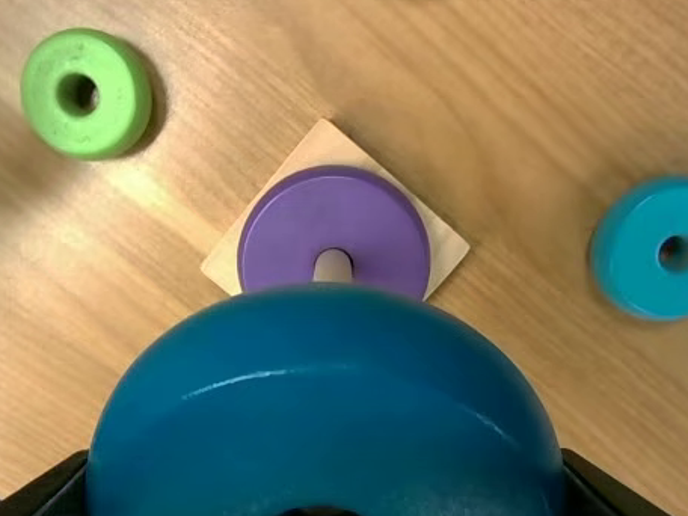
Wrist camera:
Q1. how far away is the surface at (531, 361) from the surface at (227, 119)
In inches, please. Round it. Return JSON.
A1. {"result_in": 7}

Q2. how far is the surface at (672, 88) from the surface at (147, 30) in real life
In inches, please. Round it. Return JSON.
A2. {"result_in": 9}

Q3. What is the depth value of the surface at (531, 361), in inches? Round it. Return JSON.
A3. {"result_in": 11}

Q4. Determine whether the surface at (227, 119) is located at a distance greater than 6 inches from the camera. Return JSON.
A4. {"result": true}

Q5. Using depth, how far is the surface at (494, 56) from the surface at (438, 35), in inches? Round it. Return JSON.
A5. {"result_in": 1}

